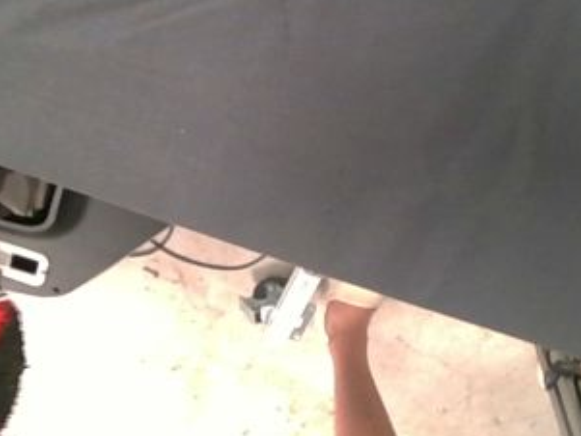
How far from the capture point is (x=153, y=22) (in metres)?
0.22

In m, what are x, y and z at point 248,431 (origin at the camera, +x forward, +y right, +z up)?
(1.637, -0.092, -0.449)

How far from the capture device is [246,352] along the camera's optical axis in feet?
5.03

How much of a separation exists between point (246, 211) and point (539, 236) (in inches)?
4.00

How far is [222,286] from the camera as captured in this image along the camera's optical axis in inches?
57.16

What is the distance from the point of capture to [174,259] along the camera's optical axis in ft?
4.65

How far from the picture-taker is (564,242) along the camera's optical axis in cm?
26.1

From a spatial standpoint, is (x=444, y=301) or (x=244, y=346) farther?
(x=244, y=346)

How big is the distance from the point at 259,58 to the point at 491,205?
0.09 meters

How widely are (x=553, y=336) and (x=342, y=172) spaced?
0.347ft

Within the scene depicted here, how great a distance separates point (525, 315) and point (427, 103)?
95mm

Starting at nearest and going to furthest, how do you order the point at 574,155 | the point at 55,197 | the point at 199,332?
the point at 574,155
the point at 55,197
the point at 199,332

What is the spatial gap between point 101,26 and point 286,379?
1407 millimetres

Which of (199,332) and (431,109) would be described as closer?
(431,109)

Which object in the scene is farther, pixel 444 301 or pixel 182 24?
pixel 444 301

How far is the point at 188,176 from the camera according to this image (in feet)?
0.83

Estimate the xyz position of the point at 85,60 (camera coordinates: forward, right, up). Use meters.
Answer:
(0.230, -0.065, 0.050)

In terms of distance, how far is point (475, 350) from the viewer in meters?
1.52

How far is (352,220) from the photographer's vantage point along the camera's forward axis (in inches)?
10.23

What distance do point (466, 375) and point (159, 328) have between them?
24.62 inches

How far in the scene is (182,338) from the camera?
1.51 metres

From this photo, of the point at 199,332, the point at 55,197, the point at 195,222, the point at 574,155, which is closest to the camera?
the point at 574,155

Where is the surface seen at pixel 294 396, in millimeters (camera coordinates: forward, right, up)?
(1600, 7, -368)
